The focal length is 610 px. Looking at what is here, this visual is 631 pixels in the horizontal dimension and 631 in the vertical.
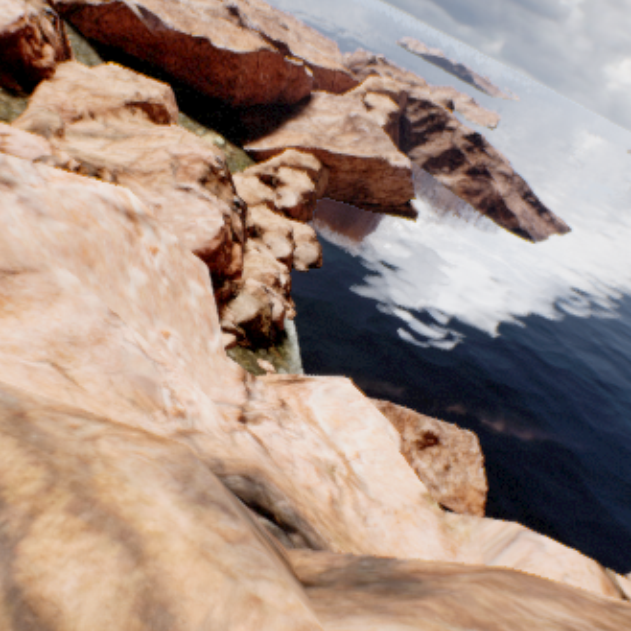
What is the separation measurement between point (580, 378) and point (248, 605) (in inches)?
2942

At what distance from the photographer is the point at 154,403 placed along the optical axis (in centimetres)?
1031

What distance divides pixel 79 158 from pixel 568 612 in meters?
44.1

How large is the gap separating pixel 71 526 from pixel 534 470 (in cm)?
5361

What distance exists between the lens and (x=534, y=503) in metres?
49.2

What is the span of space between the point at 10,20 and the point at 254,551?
55716mm

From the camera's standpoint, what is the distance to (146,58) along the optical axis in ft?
246

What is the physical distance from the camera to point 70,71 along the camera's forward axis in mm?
54005

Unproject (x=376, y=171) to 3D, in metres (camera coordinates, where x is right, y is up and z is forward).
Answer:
(7.50, 18.56, 81.54)

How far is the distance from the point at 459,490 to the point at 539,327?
4066cm

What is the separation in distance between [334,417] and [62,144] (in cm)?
3822

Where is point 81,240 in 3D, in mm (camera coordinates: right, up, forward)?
(-5028, 1594, 12700)

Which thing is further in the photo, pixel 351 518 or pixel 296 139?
pixel 296 139

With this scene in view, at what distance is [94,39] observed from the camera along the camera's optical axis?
228 ft

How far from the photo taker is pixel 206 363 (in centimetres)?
1516

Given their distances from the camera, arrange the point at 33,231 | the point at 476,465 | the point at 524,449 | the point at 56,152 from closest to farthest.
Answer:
the point at 33,231, the point at 56,152, the point at 476,465, the point at 524,449

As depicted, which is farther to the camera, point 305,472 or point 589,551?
point 589,551

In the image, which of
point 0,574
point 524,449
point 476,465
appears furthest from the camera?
point 524,449

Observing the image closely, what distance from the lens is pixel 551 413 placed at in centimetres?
6273

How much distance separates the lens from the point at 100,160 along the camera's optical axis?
146 feet

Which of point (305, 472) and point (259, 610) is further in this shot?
point (305, 472)

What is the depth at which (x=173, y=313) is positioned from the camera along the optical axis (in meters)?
14.9

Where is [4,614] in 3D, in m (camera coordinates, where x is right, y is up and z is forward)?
(-2.01, -1.93, 3.70)
